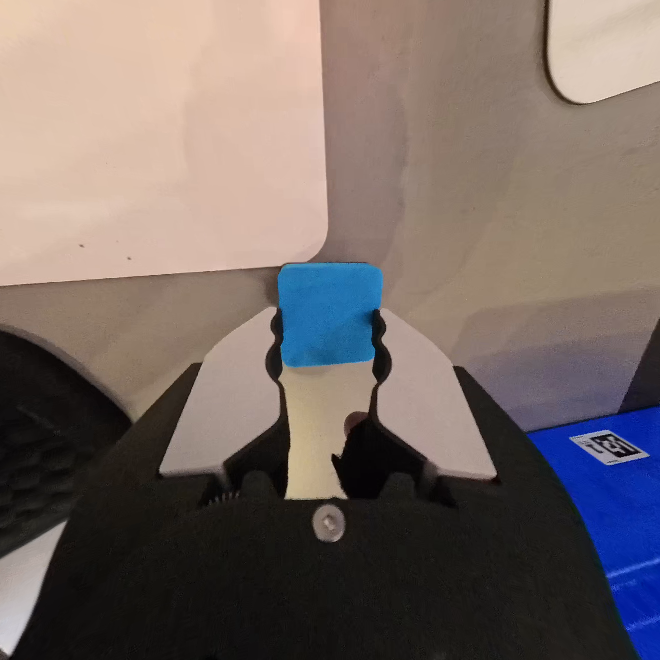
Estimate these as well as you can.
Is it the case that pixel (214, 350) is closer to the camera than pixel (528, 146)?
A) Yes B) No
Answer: A) Yes
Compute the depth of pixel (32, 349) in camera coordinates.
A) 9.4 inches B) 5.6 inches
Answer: B) 5.6 inches
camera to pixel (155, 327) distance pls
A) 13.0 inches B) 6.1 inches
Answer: B) 6.1 inches
